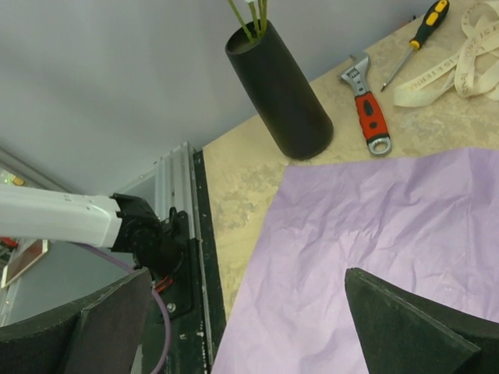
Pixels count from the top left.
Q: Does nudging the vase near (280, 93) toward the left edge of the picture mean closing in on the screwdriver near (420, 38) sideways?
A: no
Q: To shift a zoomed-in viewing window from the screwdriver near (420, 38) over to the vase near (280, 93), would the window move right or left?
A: left
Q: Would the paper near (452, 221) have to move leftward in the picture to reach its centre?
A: yes
